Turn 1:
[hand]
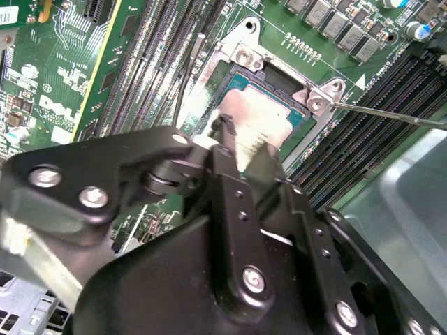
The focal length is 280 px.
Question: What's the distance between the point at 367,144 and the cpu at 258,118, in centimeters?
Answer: Just about 6.9 cm.

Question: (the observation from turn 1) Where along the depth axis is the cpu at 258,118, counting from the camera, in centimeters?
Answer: 15.6 cm, roughly.

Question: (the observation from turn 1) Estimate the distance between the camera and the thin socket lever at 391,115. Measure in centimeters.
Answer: 11.3 cm from the camera.

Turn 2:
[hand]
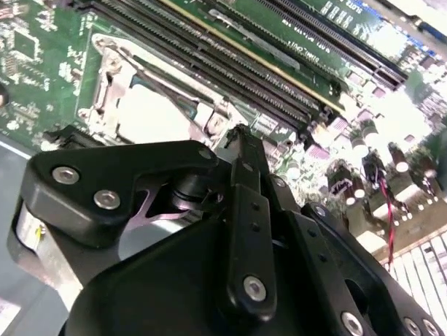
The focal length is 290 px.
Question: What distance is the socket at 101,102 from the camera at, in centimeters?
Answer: Close to 18.3 cm.

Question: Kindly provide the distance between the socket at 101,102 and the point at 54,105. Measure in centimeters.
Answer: 4.6 cm

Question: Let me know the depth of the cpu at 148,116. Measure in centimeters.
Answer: It's about 18.1 cm away.

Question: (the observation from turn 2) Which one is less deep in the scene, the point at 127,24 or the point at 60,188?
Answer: The point at 60,188, I think.

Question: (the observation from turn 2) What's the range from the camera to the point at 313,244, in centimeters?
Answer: That's 8.8 cm.

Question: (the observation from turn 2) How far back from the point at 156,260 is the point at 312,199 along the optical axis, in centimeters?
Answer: Depth difference is 13.5 cm.

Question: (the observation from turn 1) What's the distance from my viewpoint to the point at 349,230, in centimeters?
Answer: Approximately 11.5 cm.

